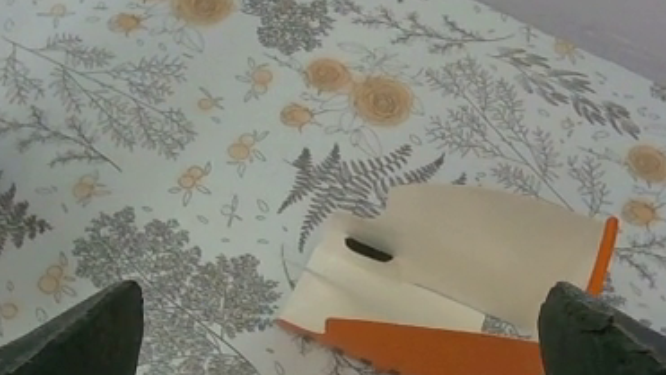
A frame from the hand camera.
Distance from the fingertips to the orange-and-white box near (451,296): 24.3 cm.
